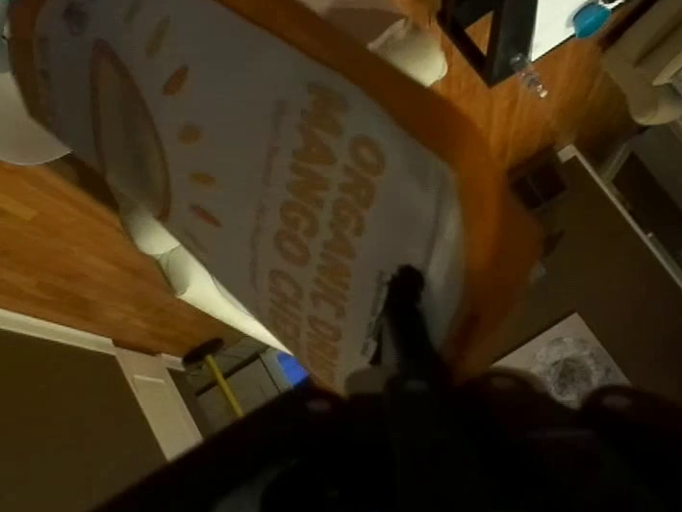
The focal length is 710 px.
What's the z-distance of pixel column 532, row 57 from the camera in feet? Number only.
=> 10.5
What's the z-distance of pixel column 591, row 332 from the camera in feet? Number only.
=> 19.6
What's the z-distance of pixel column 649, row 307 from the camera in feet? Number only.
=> 19.6
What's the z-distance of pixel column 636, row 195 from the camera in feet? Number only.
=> 21.1
